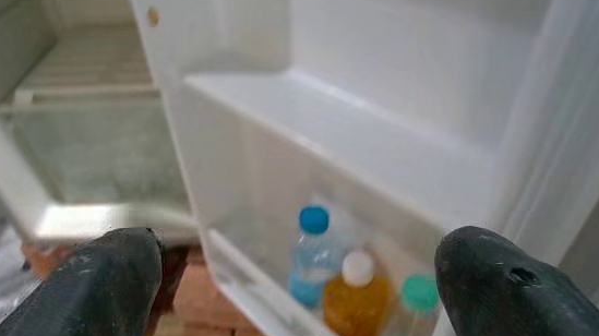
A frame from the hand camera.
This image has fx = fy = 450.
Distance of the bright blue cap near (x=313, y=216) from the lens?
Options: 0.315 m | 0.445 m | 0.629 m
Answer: 0.445 m
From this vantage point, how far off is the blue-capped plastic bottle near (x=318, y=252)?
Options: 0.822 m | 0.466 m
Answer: 0.466 m
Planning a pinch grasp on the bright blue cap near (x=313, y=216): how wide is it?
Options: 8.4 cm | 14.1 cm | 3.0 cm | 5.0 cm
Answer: 3.0 cm
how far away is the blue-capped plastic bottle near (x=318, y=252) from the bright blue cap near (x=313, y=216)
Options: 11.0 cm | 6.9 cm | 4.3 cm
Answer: 4.3 cm
